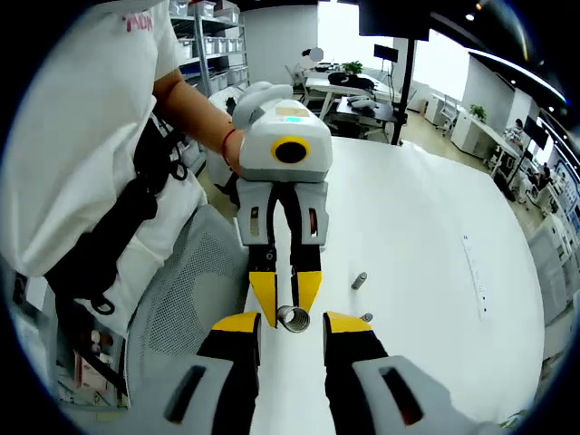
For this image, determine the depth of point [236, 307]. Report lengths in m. The distance from the camera to point [236, 307] is 0.367 meters.
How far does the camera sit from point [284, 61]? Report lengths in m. Point [284, 61] lies at roughly 2.837 meters from the camera.
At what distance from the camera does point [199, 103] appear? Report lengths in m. The camera sees point [199, 103] at a depth of 0.234 meters.
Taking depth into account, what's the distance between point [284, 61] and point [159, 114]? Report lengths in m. Taking depth into account, point [284, 61] and point [159, 114] are 4.078 meters apart.
